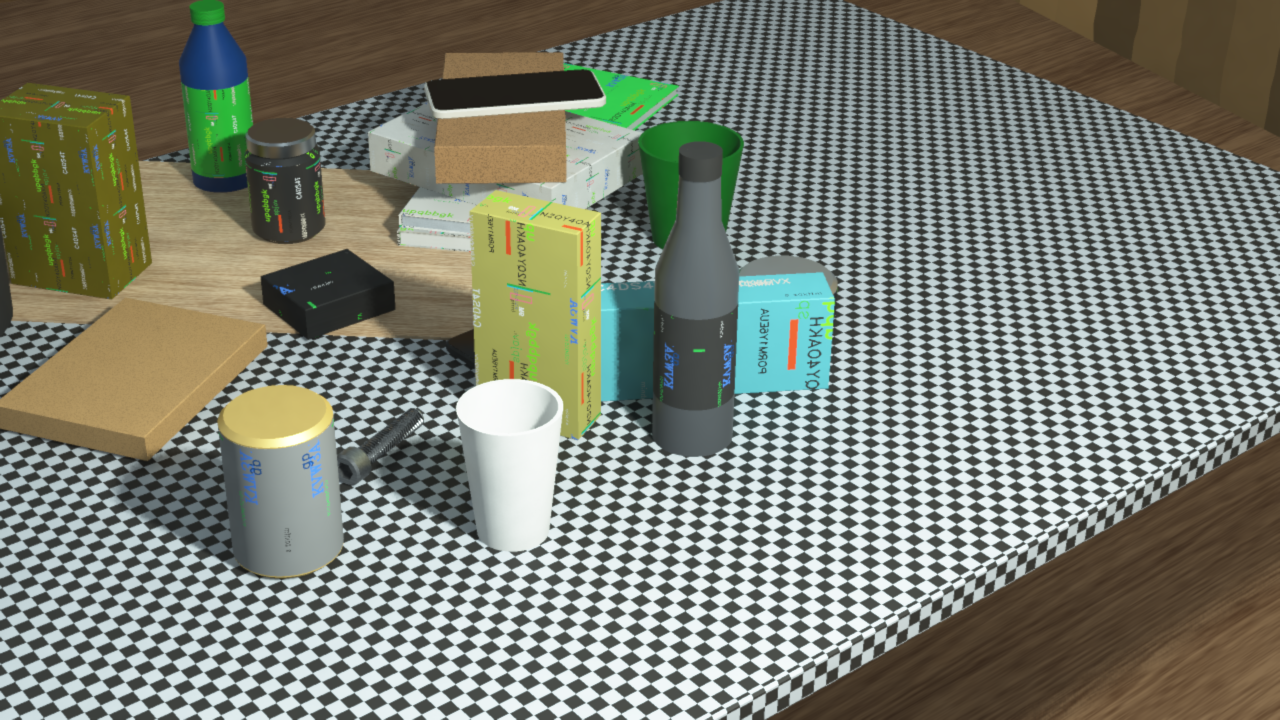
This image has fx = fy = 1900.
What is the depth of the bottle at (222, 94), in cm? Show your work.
Actual size: about 5.9 cm
Opposite edges: (183, 99), (249, 92)
Size in the image = sqrt((249 - 183)^2 + (99 - 92)^2) = 66 px
Depth = focal length * actual size / size in the image = 1900 * 5.9 / 66 = 169.8 cm
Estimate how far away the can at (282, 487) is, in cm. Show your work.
Actual size: about 12.6 cm
Opposite edges: (271, 386), (293, 577)
Size in the image = sqrt((293 - 271)^2 + (577 - 386)^2) = 192 px
Depth = focal length * actual size / size in the image = 1900 * 12.6 / 192 = 124.7 cm
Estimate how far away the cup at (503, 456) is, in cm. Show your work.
Actual size: about 11.5 cm
Opposite edges: (493, 548), (512, 379)
Size in the image = sqrt((512 - 493)^2 + (548 - 379)^2) = 170 px
Depth = focal length * actual size / size in the image = 1900 * 11.5 / 170 = 128.5 cm
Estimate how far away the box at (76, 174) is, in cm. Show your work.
Actual size: about 16.9 cm
Opposite edges: (76, 89), (76, 293)
Size in the image = 293 - 89 = 204 px
Depth = focal length * actual size / size in the image = 1900 * 16.9 / 204 = 157.4 cm
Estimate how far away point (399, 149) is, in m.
1.70
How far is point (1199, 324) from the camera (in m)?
1.57
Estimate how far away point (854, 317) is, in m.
1.57
